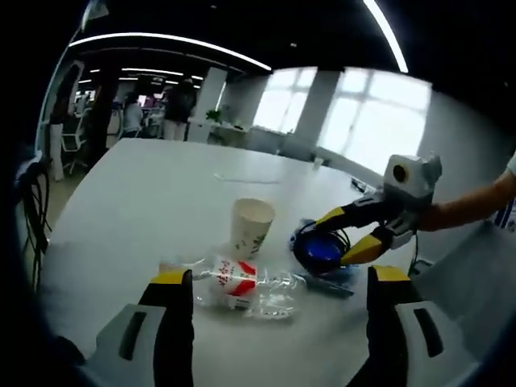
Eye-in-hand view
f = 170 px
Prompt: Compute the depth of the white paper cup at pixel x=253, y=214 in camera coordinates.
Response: It's 28.5 cm away.

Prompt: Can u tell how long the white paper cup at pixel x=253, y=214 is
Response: 9.9 cm, roughly.

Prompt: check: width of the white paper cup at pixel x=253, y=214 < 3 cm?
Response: No

